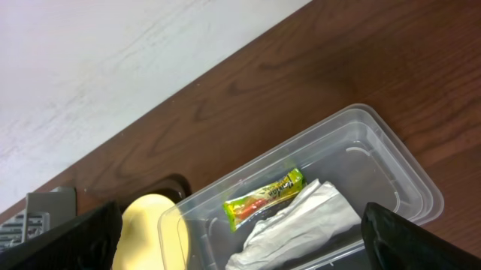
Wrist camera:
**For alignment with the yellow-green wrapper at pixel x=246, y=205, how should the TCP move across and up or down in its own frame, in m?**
right by 0.010 metres, down by 0.177 metres

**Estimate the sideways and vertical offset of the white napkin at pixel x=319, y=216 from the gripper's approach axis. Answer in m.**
right by 0.106 metres, down by 0.161 metres

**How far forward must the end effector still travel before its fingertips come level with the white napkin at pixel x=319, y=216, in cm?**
roughly 17.6 centimetres

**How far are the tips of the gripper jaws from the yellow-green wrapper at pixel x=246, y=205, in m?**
roughly 0.277 metres

